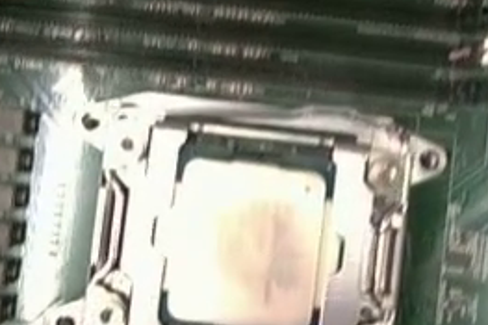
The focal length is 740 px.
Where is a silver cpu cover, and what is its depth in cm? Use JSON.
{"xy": [251, 220], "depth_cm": 19.5}
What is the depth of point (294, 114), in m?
0.20
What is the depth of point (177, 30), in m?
0.20
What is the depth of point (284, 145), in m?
0.20
